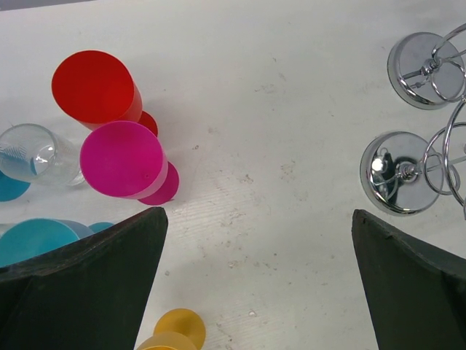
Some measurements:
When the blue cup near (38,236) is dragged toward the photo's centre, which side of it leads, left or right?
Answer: Right
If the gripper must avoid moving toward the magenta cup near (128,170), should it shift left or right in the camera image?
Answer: Right
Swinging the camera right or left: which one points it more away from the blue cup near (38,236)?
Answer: Right
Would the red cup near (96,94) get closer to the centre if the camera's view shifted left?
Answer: Yes
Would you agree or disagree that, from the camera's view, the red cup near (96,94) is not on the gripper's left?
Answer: Disagree
